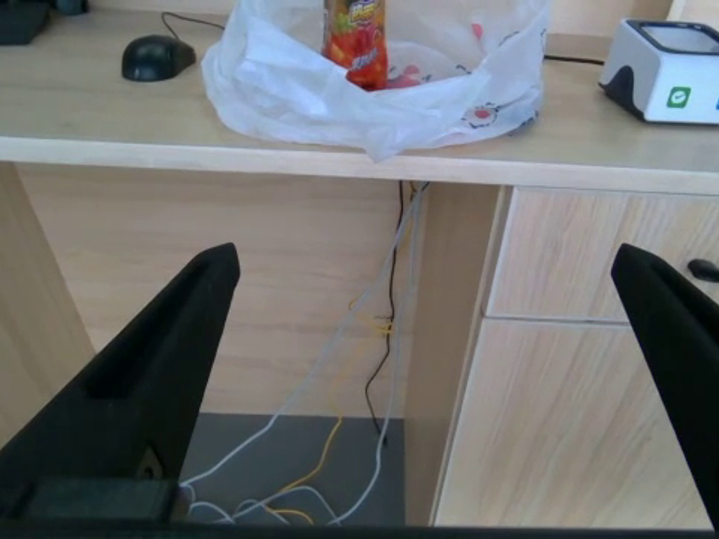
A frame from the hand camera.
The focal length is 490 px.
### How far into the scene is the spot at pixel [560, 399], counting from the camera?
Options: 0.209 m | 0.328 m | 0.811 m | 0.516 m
0.516 m

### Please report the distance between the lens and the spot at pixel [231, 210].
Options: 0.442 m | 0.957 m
0.957 m

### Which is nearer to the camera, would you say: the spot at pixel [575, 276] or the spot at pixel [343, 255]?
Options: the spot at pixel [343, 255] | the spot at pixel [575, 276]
the spot at pixel [575, 276]

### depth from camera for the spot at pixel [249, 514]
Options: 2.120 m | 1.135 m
1.135 m

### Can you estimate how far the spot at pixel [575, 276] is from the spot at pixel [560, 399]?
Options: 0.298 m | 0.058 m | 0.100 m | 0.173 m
0.173 m

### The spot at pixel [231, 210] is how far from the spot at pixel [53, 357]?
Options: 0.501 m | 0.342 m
0.501 m

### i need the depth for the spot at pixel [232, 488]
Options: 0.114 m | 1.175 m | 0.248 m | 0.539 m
1.175 m

